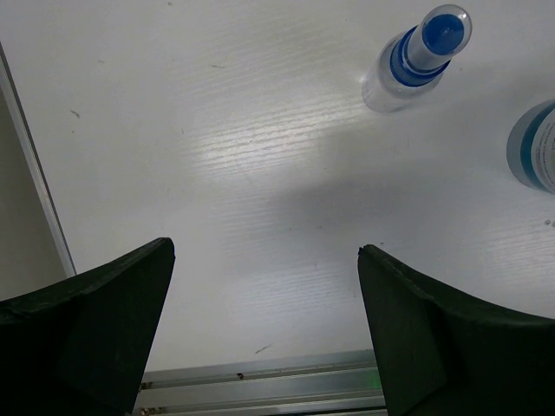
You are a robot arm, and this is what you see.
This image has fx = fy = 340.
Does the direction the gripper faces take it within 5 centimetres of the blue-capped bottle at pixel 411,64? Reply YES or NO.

NO

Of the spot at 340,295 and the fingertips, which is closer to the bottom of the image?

the spot at 340,295

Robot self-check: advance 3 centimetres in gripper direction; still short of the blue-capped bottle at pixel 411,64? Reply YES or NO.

YES

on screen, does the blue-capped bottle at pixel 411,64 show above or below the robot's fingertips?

above

